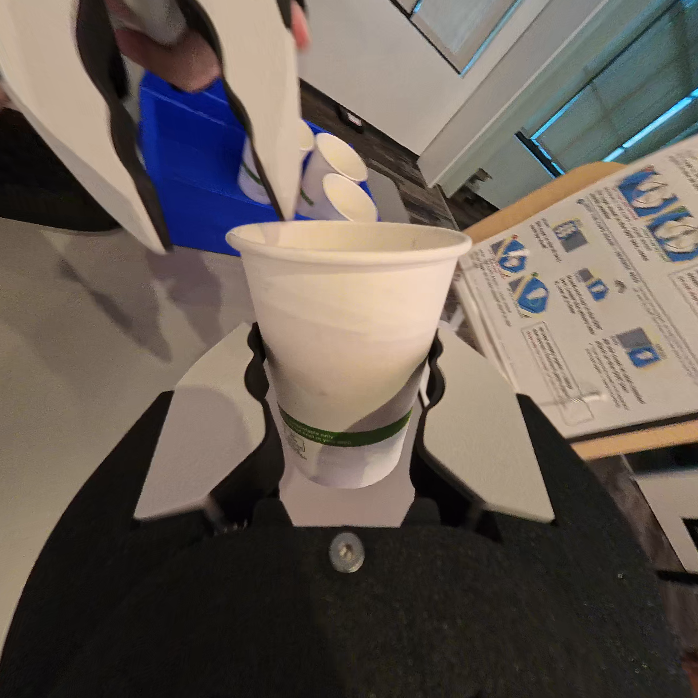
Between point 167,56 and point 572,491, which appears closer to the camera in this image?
point 572,491

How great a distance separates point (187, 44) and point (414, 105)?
350.3cm

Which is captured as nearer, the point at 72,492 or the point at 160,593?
the point at 160,593

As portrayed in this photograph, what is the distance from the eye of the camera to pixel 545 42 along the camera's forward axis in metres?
2.331

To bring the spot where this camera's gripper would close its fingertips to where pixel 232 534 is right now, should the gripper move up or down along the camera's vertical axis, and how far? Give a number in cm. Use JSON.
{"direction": "down", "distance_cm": 4.2}

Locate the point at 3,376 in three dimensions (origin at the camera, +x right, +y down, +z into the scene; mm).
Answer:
(-262, 21, 223)

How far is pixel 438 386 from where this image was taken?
94 millimetres

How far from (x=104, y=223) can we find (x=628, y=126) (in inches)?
225.54

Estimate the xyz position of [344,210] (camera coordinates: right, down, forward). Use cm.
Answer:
(-0.6, -19.4, 41.0)

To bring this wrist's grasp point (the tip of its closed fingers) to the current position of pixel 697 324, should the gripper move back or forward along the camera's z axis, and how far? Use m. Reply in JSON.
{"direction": "forward", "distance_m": 0.156}

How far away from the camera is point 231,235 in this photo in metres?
0.089

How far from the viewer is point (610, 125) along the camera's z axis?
3618 mm

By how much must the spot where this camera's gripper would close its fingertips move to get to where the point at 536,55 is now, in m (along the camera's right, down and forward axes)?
(1.521, -2.376, 2.237)

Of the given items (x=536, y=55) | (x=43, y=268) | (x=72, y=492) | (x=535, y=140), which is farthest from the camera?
(x=535, y=140)

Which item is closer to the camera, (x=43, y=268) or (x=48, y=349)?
(x=48, y=349)

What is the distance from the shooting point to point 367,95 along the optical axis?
2.606 m

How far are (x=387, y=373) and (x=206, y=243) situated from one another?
343 mm

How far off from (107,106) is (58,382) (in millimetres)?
245

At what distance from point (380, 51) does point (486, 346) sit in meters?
3.082

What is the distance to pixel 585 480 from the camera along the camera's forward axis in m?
0.065

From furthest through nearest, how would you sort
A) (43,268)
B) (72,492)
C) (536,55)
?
(536,55) > (43,268) > (72,492)

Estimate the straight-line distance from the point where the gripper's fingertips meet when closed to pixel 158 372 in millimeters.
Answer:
233

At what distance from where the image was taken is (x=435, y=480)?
0.068 meters

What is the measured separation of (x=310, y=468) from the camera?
134 mm

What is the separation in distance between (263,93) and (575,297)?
403 millimetres

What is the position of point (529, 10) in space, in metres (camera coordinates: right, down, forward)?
(1.443, -2.704, 2.341)

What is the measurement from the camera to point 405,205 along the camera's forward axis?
8.618 feet
